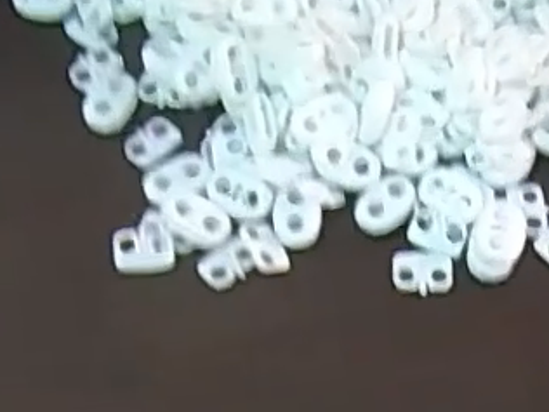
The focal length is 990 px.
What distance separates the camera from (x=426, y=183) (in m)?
0.319

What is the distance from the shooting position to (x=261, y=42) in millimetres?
339

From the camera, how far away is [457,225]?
310mm

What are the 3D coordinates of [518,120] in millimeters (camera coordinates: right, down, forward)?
(78, -28, 314)

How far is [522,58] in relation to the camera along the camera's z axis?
32.6 cm

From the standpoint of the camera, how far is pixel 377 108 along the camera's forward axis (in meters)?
0.324

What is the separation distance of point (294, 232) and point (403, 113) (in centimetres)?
5.3

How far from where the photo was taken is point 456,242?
30.9 centimetres

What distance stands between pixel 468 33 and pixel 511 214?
0.068 m

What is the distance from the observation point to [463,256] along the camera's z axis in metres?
0.307

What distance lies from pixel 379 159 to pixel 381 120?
1.3 centimetres

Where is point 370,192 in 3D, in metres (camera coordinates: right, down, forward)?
(0.031, -0.004, 0.319)

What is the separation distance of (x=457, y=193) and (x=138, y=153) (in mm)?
107

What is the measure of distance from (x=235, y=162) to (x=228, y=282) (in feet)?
0.137

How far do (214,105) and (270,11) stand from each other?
0.121ft

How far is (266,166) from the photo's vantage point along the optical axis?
32.4 centimetres

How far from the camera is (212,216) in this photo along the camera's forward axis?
318 mm

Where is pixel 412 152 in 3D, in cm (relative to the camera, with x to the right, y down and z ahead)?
(4.5, -1.8, 32.2)
